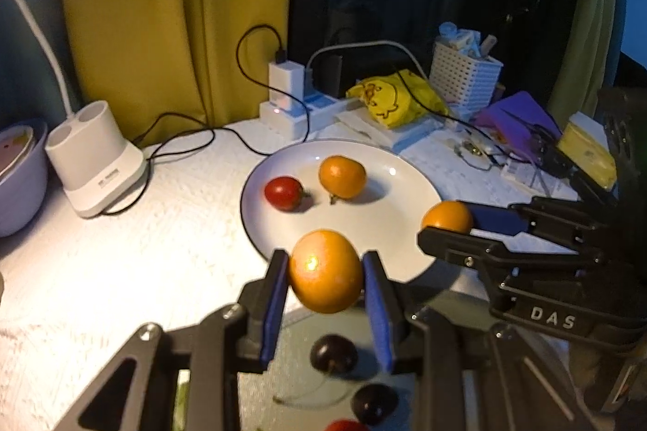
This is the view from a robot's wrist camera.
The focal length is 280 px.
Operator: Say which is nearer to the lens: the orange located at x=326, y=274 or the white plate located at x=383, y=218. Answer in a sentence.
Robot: Of the orange located at x=326, y=274 and the white plate located at x=383, y=218, the lower depth value goes to the orange.
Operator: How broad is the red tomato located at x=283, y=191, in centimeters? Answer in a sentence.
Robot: Width-wise, the red tomato located at x=283, y=191 comes in at 3.3 centimeters.
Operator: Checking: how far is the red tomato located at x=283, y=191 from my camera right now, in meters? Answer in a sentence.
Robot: The red tomato located at x=283, y=191 is at a depth of 0.237 meters.
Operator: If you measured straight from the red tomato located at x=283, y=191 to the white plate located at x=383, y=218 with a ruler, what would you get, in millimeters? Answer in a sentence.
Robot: The distance of the red tomato located at x=283, y=191 from the white plate located at x=383, y=218 is about 94 millimeters.
